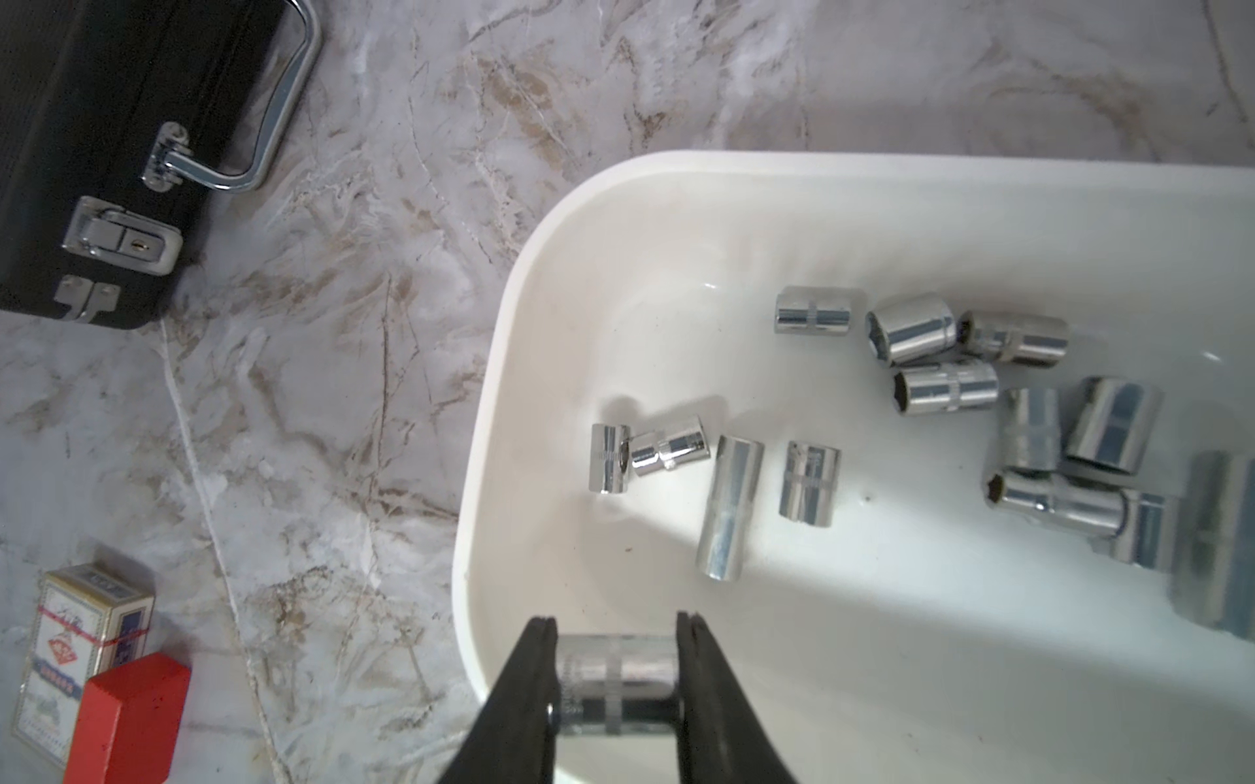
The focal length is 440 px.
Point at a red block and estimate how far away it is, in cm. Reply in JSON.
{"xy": [133, 698], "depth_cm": 22.1}
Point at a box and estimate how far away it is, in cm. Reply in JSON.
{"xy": [102, 627], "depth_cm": 23.5}
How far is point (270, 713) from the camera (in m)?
0.226
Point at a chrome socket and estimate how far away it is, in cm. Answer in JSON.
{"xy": [912, 330], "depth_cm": 14.8}
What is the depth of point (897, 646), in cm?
15.4
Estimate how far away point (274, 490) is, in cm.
23.6
